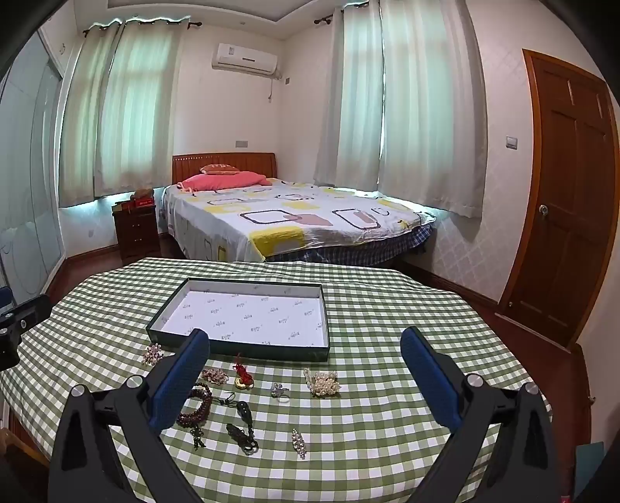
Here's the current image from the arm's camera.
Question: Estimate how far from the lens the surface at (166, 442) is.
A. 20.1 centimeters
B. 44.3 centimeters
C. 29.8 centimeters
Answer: A

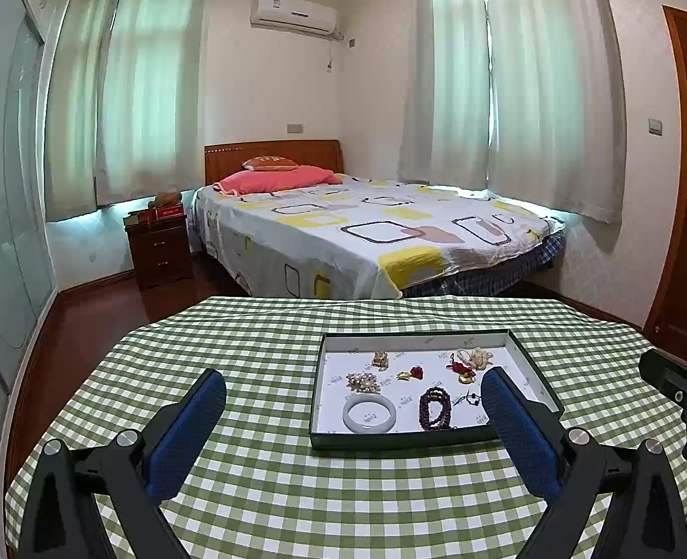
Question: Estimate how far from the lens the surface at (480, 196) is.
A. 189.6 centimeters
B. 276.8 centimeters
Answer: A

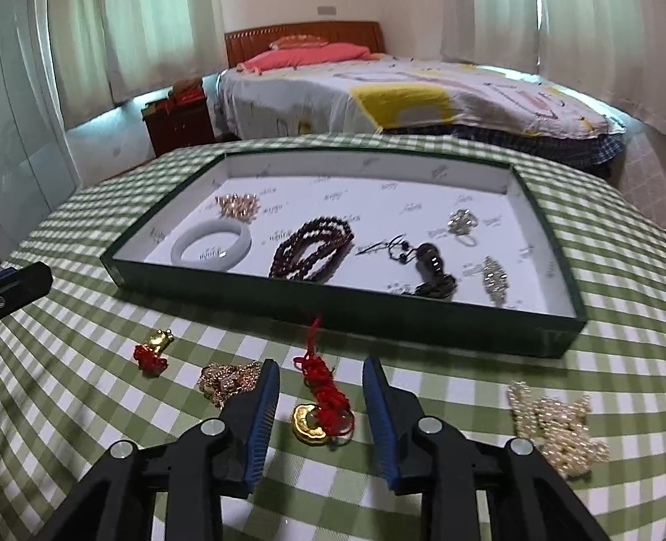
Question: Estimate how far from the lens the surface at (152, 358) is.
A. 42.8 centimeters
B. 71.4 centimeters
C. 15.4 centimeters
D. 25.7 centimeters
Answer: C

